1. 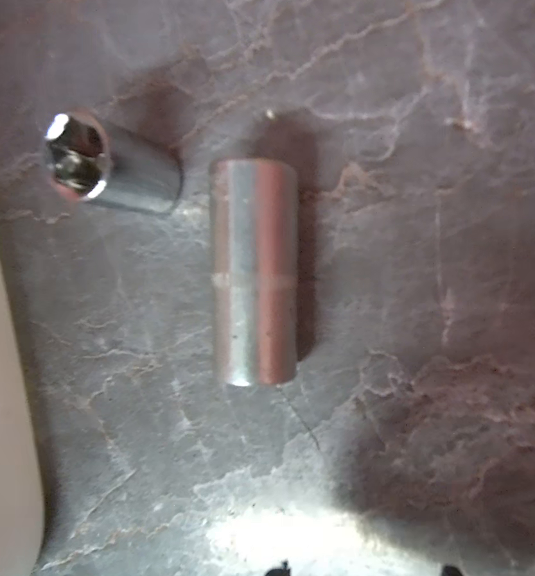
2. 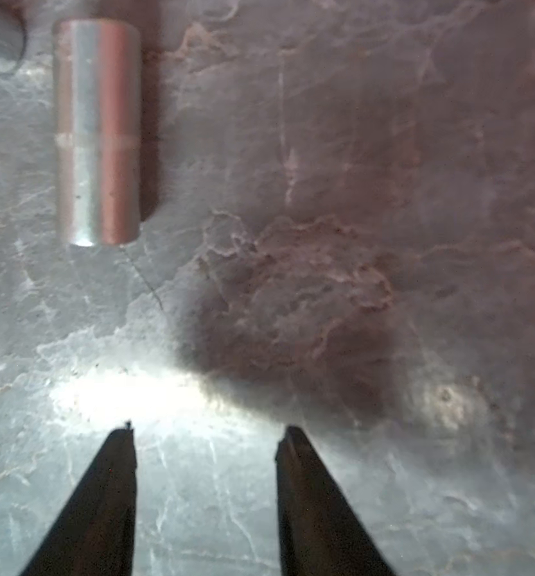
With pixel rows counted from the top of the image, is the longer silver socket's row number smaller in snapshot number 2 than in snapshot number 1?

yes

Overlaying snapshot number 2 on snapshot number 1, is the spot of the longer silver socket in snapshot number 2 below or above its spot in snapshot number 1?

above

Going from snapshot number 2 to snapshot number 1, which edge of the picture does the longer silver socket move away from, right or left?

left

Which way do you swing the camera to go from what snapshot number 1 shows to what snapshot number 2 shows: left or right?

right

